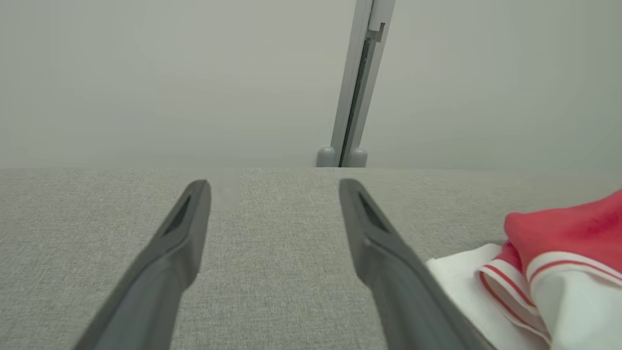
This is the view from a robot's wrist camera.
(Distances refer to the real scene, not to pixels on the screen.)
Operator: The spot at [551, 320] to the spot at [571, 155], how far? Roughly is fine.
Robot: 90 cm
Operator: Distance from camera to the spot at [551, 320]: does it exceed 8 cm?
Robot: yes
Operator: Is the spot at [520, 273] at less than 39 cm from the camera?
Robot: yes
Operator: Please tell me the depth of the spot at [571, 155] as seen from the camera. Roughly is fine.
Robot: 88 cm
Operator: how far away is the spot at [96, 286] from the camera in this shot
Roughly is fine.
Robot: 20 cm
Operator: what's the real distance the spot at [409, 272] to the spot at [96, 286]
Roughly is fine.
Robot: 21 cm
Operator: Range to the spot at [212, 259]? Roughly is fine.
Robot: 24 cm
